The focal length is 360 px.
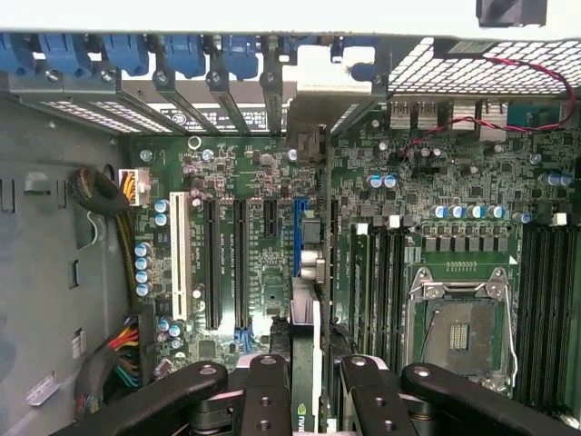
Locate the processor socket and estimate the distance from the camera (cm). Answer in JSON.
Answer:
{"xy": [458, 322], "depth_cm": 25.6}

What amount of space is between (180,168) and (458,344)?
235mm

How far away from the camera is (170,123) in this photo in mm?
205

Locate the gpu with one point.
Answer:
(309, 304)

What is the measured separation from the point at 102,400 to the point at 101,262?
0.253ft

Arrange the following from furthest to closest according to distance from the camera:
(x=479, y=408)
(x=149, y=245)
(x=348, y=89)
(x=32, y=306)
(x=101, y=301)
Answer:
(x=149, y=245)
(x=101, y=301)
(x=32, y=306)
(x=348, y=89)
(x=479, y=408)

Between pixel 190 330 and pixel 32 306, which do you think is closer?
pixel 32 306

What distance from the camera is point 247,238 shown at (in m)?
0.248

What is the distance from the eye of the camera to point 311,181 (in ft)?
0.810

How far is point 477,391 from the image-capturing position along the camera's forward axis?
0.089m

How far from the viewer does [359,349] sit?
25.5cm

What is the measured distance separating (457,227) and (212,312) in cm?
18.3

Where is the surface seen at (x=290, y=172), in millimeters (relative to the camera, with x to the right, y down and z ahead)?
(0, -34, 246)

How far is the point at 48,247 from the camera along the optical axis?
0.169 metres

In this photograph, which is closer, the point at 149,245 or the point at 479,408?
the point at 479,408

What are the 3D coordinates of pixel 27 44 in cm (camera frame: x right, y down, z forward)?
(-9.2, -6.2, 12.4)

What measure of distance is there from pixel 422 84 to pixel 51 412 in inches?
9.85

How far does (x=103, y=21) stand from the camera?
0.091 metres

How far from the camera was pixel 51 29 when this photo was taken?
0.302ft
